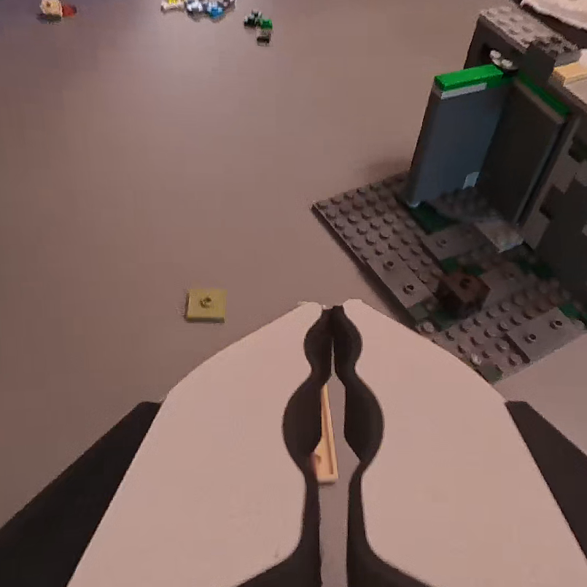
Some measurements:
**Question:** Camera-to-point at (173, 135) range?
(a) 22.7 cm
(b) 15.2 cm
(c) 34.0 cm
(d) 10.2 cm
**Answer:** (c)

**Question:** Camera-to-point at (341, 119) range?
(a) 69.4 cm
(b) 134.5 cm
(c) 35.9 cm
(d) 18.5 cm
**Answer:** (c)

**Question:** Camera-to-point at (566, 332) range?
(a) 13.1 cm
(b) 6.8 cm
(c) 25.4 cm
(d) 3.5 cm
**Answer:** (c)

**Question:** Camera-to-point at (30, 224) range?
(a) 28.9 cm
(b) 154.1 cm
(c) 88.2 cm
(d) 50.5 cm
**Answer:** (a)

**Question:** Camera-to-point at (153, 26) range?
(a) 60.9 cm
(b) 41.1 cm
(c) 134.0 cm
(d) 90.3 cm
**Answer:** (b)

